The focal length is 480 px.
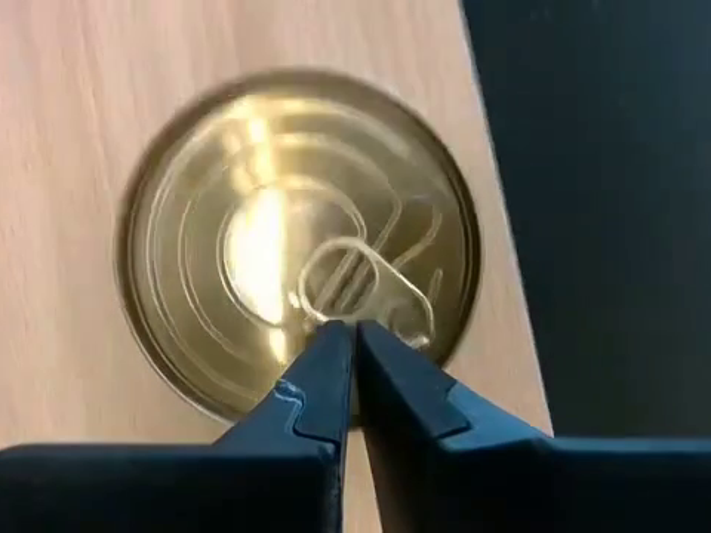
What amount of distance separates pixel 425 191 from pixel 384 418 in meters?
0.078

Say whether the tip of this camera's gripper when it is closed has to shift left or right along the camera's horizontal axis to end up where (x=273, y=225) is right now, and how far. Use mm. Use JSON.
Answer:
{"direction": "left", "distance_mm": 25}

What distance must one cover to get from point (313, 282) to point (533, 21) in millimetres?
136

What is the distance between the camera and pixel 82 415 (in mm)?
153

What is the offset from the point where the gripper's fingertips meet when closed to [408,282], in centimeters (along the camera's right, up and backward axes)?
(1.4, 1.4, -3.2)

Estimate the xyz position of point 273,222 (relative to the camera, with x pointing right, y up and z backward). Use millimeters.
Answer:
(-24, 13, -138)

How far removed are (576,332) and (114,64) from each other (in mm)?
190

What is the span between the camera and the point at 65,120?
0.495ft

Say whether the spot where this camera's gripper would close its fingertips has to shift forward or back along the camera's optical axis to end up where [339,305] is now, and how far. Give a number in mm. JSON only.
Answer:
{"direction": "forward", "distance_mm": 32}

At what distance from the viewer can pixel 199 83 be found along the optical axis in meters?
0.153

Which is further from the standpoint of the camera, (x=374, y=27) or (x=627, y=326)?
(x=627, y=326)

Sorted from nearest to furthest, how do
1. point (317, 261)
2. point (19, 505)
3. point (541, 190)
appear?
point (19, 505)
point (317, 261)
point (541, 190)

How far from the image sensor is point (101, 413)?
0.503 feet

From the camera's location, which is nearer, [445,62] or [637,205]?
[445,62]

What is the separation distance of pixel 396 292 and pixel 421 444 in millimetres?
80

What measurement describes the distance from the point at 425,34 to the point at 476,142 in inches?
1.46

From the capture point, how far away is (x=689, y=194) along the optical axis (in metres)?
0.192

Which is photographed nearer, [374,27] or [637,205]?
[374,27]

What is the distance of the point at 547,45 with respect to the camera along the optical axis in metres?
0.190

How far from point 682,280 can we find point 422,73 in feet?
0.421

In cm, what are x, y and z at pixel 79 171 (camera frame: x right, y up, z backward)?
(-9.1, 3.2, -15.2)

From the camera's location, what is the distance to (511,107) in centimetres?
18.7

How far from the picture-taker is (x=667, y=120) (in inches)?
7.51

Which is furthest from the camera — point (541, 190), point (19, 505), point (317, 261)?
point (541, 190)

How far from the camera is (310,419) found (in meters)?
0.063

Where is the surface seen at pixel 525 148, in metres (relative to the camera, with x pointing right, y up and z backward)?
(0.064, 0.045, -0.188)

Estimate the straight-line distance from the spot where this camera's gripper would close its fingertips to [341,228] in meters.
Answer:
0.042
